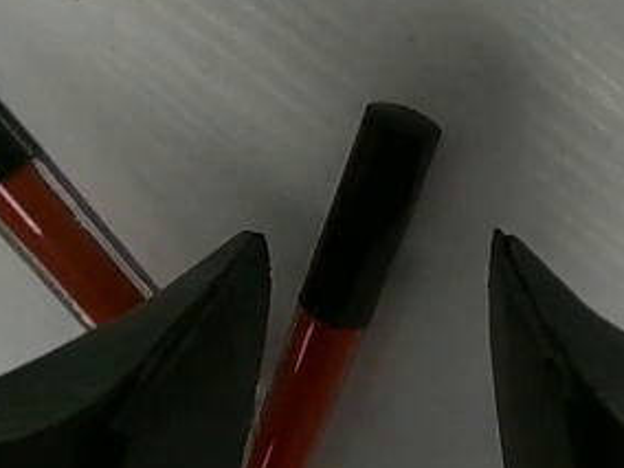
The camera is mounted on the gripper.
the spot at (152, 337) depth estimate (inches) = 4.0
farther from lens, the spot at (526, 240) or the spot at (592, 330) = spot at (526, 240)
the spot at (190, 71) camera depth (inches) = 6.0
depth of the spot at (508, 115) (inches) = 5.7
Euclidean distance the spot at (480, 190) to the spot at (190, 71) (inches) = 2.2
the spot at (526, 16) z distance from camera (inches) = 5.4
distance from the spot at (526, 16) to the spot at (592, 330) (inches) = 2.4
